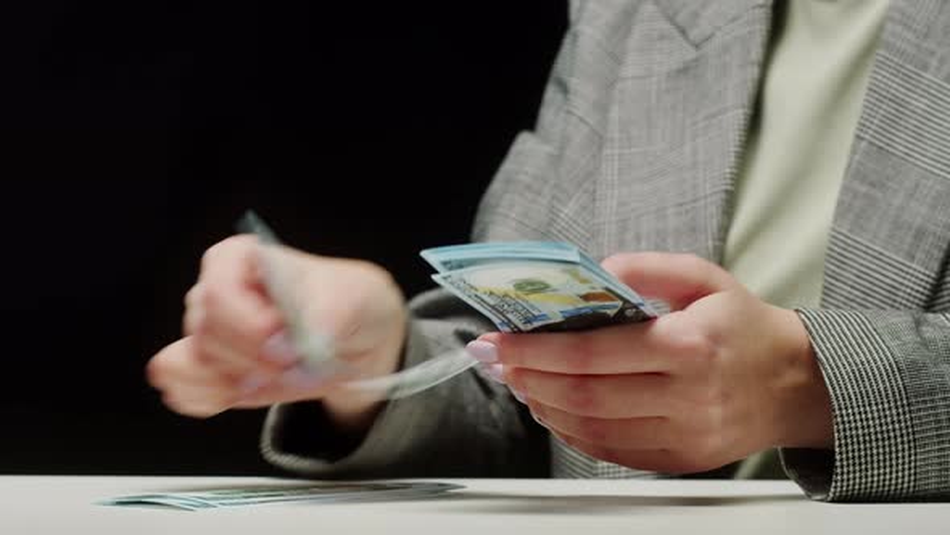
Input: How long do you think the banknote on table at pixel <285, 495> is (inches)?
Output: 6.0
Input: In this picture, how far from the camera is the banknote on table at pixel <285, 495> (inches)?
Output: 30.5
